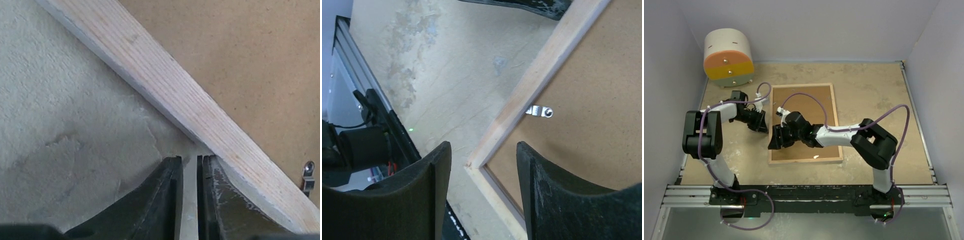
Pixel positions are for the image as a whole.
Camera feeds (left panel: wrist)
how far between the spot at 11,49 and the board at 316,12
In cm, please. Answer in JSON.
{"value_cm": 12.8}
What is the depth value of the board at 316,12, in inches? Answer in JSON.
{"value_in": 6.1}
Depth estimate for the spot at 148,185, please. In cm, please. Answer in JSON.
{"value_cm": 11.0}
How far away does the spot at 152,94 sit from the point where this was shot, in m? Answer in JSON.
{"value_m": 0.126}
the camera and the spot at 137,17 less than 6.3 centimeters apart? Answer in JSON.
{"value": false}
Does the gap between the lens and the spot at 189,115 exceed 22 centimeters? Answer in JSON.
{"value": false}
